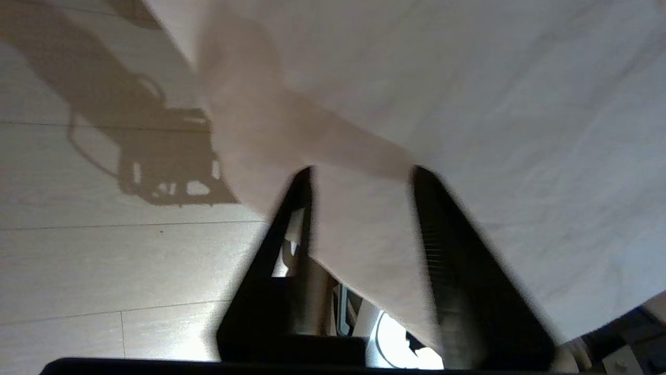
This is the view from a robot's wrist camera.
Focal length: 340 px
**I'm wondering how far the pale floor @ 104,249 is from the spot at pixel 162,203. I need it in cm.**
Close to 14.9cm.

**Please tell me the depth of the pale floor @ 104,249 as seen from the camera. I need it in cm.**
The depth is 69.3cm.

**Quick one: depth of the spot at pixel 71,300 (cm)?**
Maybe 70.1cm.

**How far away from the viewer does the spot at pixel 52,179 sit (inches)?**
It's about 24.9in away.

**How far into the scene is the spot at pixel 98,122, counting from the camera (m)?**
0.630m.

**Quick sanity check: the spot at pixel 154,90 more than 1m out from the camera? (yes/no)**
no

